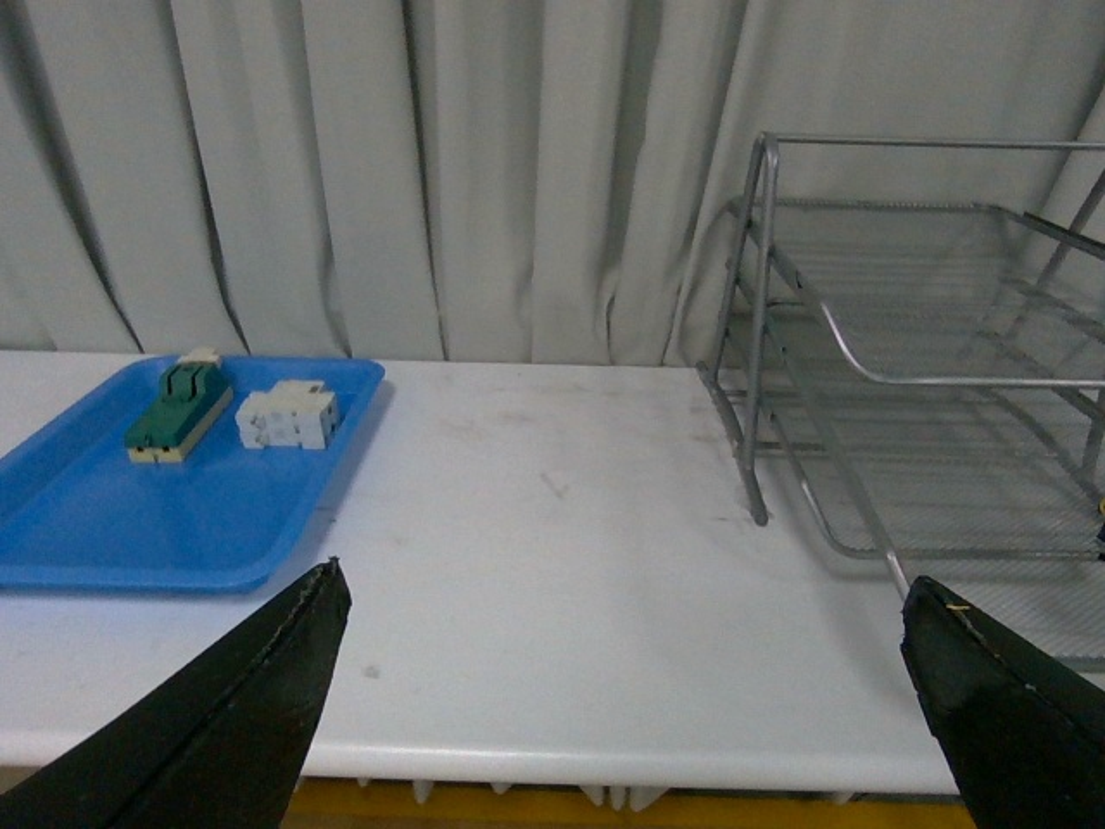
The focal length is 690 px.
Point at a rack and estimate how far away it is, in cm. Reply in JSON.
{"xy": [755, 329], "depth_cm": 54.5}
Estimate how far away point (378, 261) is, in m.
0.703
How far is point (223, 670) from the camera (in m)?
0.075
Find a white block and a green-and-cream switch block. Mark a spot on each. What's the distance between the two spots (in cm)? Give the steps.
White block: at (285, 417), depth ~ 60.9 cm
Green-and-cream switch block: at (178, 411), depth ~ 61.9 cm
Offset in the image plane ~ 10.2 cm
Depth offset = 61.9 - 60.9 = 1.0 cm
Straight-line distance = sqrt(offset in the image plane**2 + depth offset**2) = sqrt(10.2**2 + 1.0**2) = 10.2 cm
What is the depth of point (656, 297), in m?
0.712
